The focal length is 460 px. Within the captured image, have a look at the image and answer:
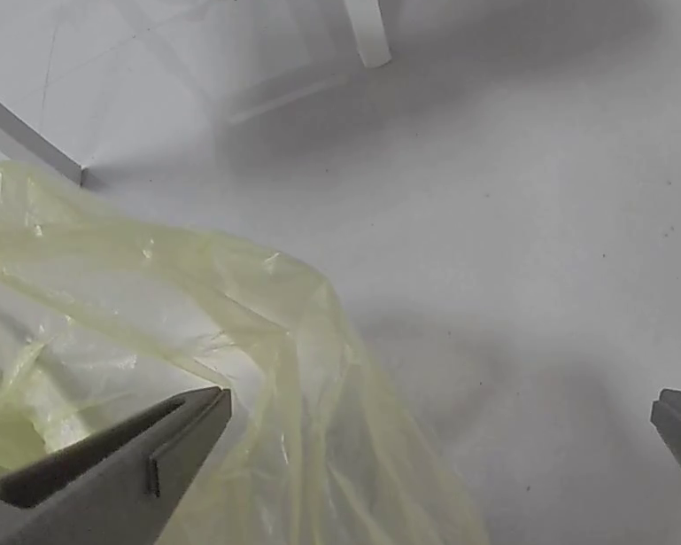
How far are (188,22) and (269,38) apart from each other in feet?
0.404

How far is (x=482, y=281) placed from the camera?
314 millimetres

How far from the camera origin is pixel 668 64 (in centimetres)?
31.1

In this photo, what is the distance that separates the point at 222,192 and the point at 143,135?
0.126 metres

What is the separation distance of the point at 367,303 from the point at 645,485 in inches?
8.86

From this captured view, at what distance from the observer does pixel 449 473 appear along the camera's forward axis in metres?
0.288

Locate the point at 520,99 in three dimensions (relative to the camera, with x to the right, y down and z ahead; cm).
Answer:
(14.7, -14.1, 34.1)

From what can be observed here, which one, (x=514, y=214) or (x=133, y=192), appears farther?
(x=133, y=192)

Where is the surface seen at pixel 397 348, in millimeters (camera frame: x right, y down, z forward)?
(38, 53, 319)

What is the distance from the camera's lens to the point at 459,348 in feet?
1.008

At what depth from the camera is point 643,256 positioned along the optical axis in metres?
0.283

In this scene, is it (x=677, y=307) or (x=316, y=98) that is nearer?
(x=677, y=307)

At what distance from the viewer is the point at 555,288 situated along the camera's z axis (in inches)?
11.73

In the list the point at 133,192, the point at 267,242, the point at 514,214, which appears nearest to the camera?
the point at 514,214

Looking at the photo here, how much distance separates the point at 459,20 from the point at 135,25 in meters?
0.397

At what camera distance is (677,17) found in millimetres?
317

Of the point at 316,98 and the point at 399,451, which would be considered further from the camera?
the point at 316,98

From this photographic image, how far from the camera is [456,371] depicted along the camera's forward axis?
0.997ft

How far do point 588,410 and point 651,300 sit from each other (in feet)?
0.289

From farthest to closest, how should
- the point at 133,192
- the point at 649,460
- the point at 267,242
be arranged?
the point at 133,192, the point at 267,242, the point at 649,460

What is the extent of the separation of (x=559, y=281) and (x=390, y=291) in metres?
0.120

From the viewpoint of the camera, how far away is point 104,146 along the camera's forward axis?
452mm

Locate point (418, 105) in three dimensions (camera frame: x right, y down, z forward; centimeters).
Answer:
(6.3, -14.0, 36.6)
